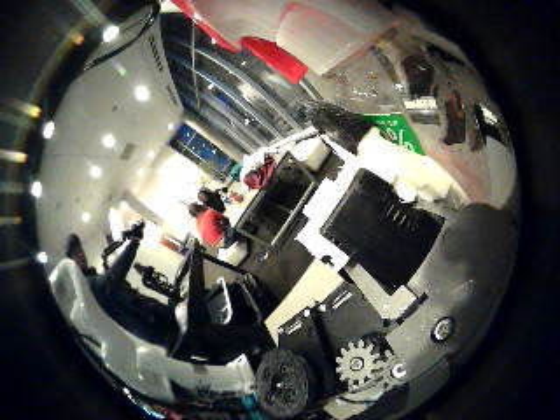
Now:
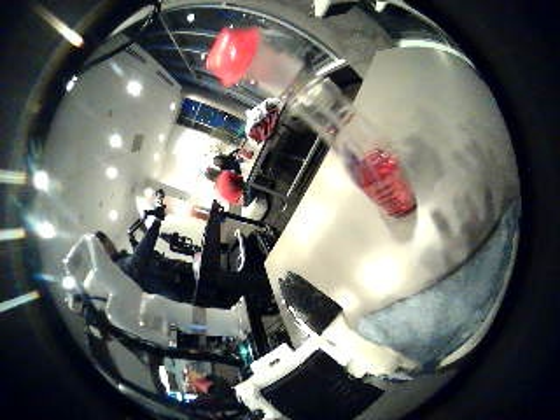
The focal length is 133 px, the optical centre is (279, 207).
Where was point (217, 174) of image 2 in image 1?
[202, 210]
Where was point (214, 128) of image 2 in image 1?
[203, 160]
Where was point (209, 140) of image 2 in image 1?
[194, 170]
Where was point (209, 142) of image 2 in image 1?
[194, 172]
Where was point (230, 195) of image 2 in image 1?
[211, 234]
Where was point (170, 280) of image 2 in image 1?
[143, 317]
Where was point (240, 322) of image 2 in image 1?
[244, 379]
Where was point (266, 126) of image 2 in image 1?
[262, 176]
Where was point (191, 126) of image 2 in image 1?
[181, 152]
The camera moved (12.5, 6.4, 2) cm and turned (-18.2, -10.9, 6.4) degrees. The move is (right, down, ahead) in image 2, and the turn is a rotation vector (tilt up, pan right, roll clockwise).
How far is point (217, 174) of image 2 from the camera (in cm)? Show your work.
Match in image 1: (202, 210)
Lens distortion: too large to triangulate
Depth: about 181.6 cm
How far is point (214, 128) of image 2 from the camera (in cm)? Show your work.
Match in image 1: (203, 160)
Lens distortion: too large to triangulate
Depth: about 504.8 cm
